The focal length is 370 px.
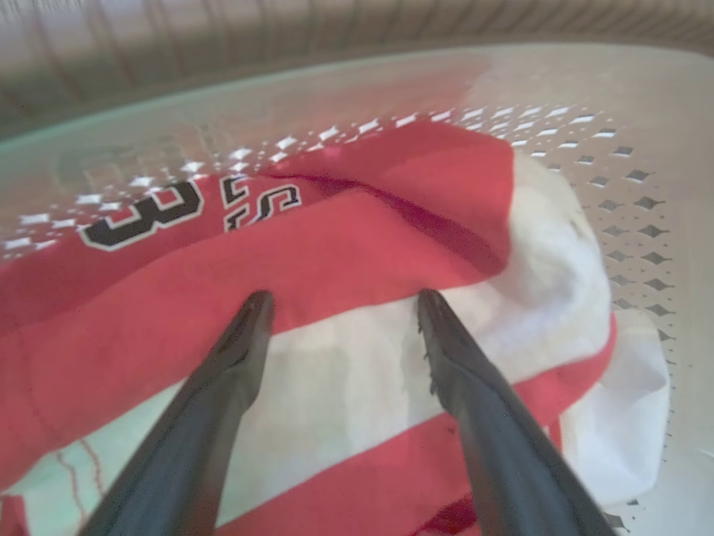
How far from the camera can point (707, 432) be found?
0.516 feet

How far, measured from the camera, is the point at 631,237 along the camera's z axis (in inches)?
6.07

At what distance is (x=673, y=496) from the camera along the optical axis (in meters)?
0.17

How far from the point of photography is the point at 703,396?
0.511 ft

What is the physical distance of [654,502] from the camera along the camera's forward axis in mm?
170

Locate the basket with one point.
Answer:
[664,126]

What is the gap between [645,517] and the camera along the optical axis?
0.17 meters

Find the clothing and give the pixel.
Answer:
(359,239)

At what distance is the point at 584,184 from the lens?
0.494 feet

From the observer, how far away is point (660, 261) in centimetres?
15.1
